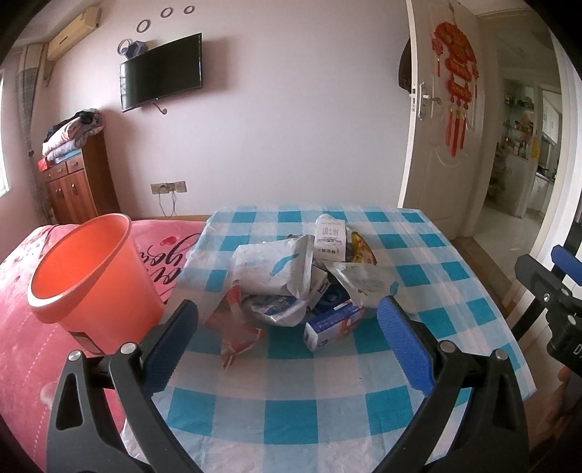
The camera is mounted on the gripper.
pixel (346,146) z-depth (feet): 5
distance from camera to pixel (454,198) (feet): 4
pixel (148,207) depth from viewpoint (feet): 6
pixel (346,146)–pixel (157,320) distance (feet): 5
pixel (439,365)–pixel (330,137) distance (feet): 5
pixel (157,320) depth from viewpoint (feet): 1
